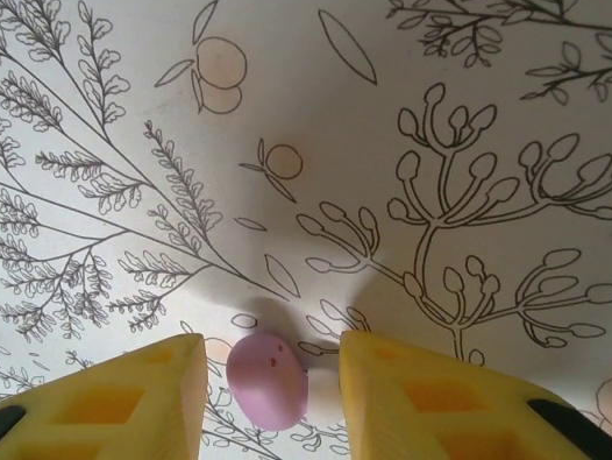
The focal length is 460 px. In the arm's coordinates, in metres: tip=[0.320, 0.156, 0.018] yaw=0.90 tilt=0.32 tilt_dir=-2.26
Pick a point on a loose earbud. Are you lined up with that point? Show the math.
Loose earbud: at (267, 376)
Going straight down, the gripper lands at: (276, 345)
Offset right in the image: about -0.002 m
Offset up in the image: about -0.005 m
Image right, in the arm's axes = (cos(yaw), sin(yaw)) = (cos(0.90), sin(0.90)) = (0.622, 0.783)
Image up, in the arm's axes = (-sin(yaw), cos(yaw)) = (-0.783, 0.622)
Move = offset right * image right + offset up * image up = -0.002 * (0.622, 0.783) + (-0.005) * (-0.783, 0.622) = (0.003, -0.005) m
Target = tip + move = (0.320, 0.156) + (0.003, -0.005) = (0.323, 0.151) m
Distance to move = sqrt(0.003^2 + (-0.005)^2) = 0.006 m
Lined up (within 0.02 m)? 0.006 < 0.02, so yes
